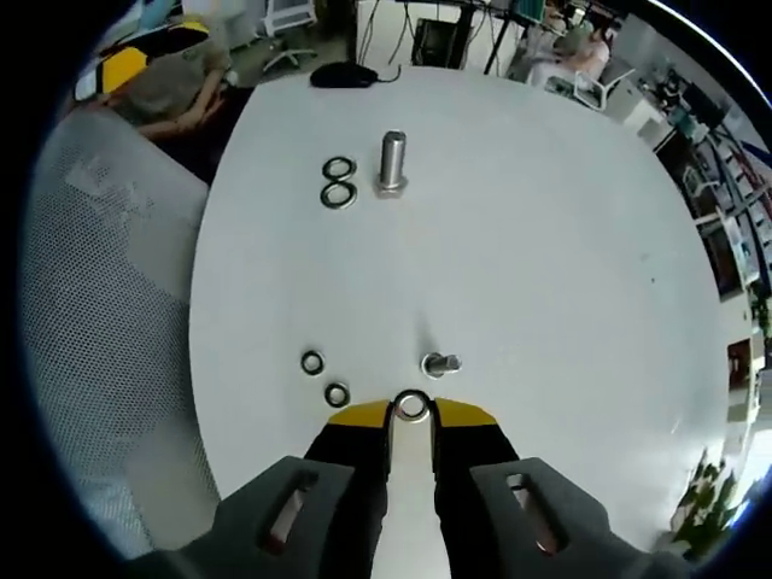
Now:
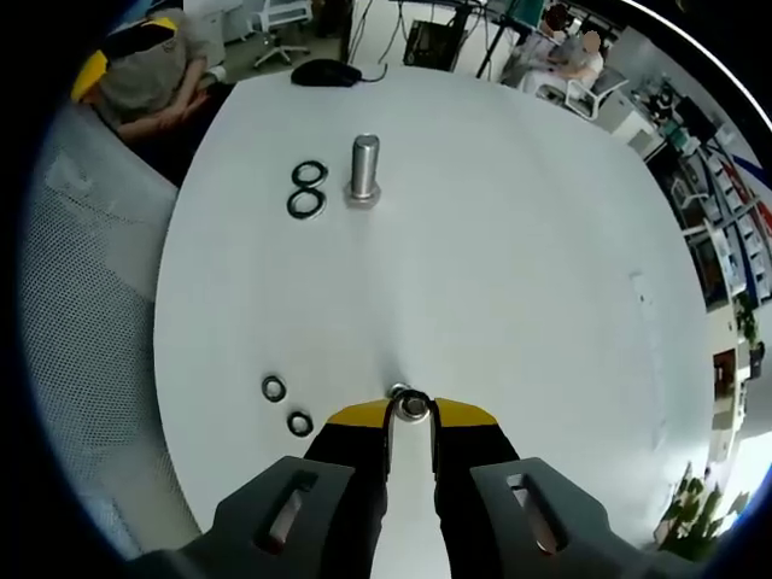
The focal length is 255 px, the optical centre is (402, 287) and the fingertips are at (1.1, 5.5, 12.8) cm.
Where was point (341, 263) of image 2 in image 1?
[374, 248]
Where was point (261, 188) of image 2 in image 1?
[291, 183]
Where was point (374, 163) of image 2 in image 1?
[401, 157]
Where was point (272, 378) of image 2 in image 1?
[310, 352]
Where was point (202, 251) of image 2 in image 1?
[237, 240]
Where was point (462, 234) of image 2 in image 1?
[484, 221]
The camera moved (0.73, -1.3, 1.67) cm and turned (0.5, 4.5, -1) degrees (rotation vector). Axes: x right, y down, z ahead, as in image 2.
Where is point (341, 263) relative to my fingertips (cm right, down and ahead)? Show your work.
In image 1: (374, 248)
Lens distortion: small
With the camera's turn undone = (374, 248) rotated by (-0.5, -4.5, 1) degrees = (354, 249)
Shift in y = 249 − 263 = -14 px
Pixels from centre = 249 − 287 = -38 px
Depth = (focal length × move down − pixels from centre × move ahead) / shift = (255 × (-1.3) − (-38) × 1.67) / (-14) = (-331.5 − (-63.46)) / (-14) = -268.04 / (-14) = 19.1 cm
Right of the camera = (x − centre x) × depth / focal length = (341 − 402) × 19.1 / 255 = -4.6 cm
Down from the camera = (y − centre y) × depth / focal length = (263 − 287) × 19.1 / 255 = -1.8 cm
Offset = (right, down, depth) − fingertips = (-4.6, -1.8, 19.1) − (1.1, 5.5, 12.8) = (-5.7, -7.3, 6.3) cm
Would the fingertips close on that exact spot? no
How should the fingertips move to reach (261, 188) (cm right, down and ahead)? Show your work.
In image 1: (291, 183)
Lens distortion: too large to triangulate
Estimated depth ≈ 20.1 cm
Right of the camera ≈ -13.4 cm
Down from the camera ≈ -9.4 cm
Offset = (right, down, depth) − fingertips = (-13.4, -9.4, 20.1) − (1.1, 5.5, 12.8) = (-14.5, -14.9, 7.3) cm
Would the fingertips close on that exact spot? no
